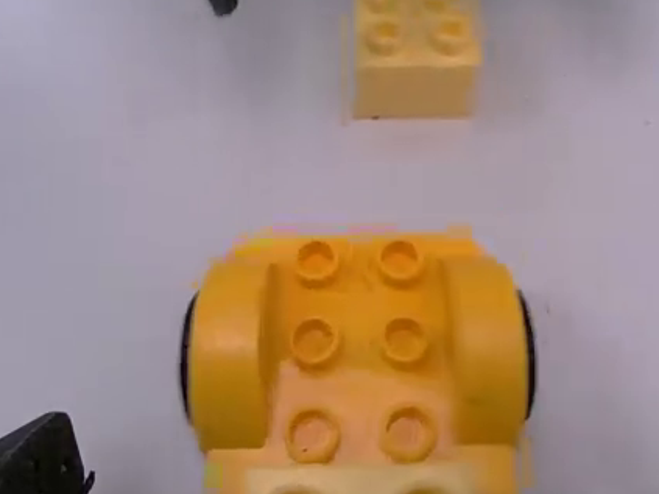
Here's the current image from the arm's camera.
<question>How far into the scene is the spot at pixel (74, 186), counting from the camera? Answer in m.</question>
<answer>0.159 metres</answer>
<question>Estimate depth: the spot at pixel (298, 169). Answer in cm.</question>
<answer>15.9 centimetres</answer>
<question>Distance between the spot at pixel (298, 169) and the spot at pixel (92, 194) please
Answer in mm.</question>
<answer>52 millimetres</answer>
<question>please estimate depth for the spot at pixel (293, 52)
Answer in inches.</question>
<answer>7.1 inches</answer>
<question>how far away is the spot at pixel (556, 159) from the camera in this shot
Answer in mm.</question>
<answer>156 millimetres</answer>
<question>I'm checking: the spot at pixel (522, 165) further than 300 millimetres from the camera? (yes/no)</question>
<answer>no</answer>
